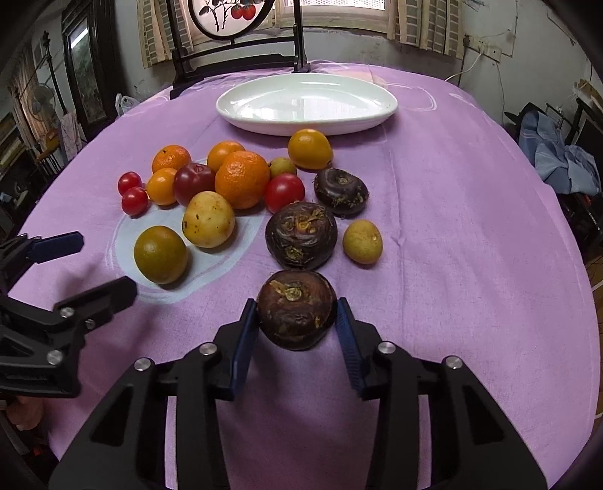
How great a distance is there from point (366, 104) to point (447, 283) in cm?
29.8

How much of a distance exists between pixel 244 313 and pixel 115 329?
0.110 m

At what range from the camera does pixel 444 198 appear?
174 mm

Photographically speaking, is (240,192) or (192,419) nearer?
(192,419)

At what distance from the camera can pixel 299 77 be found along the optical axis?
346 millimetres

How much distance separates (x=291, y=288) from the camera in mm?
114

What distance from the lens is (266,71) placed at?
1.584 feet

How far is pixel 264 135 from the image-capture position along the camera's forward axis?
256mm

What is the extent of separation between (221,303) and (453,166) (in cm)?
25.8

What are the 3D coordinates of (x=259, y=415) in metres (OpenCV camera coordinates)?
(-0.020, 0.086, 0.094)

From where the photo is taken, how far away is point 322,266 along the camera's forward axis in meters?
0.145

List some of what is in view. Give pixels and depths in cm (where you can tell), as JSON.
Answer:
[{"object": "round painted panel", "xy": [230, 16]}, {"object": "empty white oval plate", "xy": [306, 103], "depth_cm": 30.7}]

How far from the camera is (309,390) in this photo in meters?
0.101

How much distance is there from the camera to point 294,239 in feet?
0.437

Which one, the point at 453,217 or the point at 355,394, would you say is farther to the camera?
the point at 453,217

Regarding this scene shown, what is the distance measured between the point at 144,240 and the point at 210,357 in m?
0.099

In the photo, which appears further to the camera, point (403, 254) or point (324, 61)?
point (324, 61)

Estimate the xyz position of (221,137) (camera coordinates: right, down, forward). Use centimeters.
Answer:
(-10.0, -14.0, 26.2)
